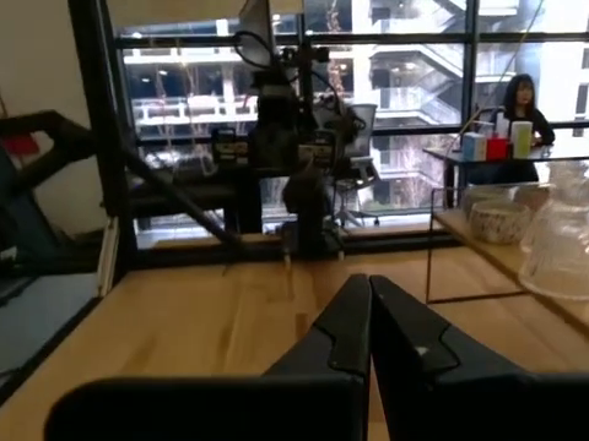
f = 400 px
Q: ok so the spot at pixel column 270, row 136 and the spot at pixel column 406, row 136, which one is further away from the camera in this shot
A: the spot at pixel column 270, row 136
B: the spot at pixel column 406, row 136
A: B
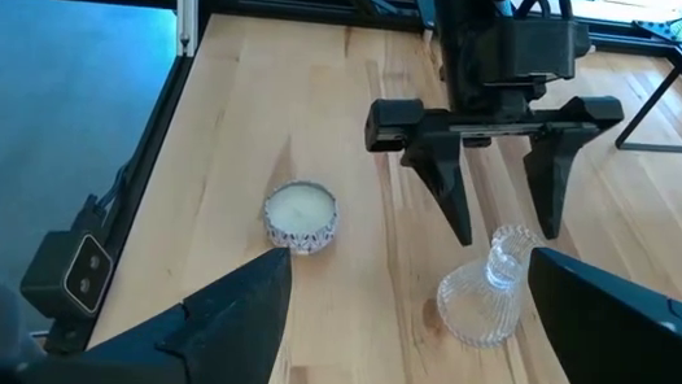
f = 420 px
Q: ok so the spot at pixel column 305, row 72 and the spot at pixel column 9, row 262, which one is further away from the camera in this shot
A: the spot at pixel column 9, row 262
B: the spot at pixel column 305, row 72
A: A
